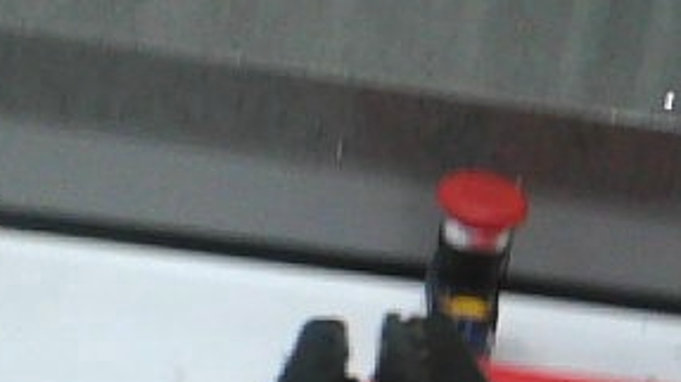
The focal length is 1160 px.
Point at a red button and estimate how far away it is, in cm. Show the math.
Location: (480, 200)
Opposite edges: (436, 194), (528, 207)
Size in the image = sqrt((528 - 436)**2 + (207 - 194)**2) = 93 px
Actual size ~ 3.7 cm
Depth = focal length * actual size / size in the image = 1160 * 3.7 / 93 = 46.2 cm
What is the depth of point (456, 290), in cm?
47.4
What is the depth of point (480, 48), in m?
0.590
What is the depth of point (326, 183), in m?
0.541
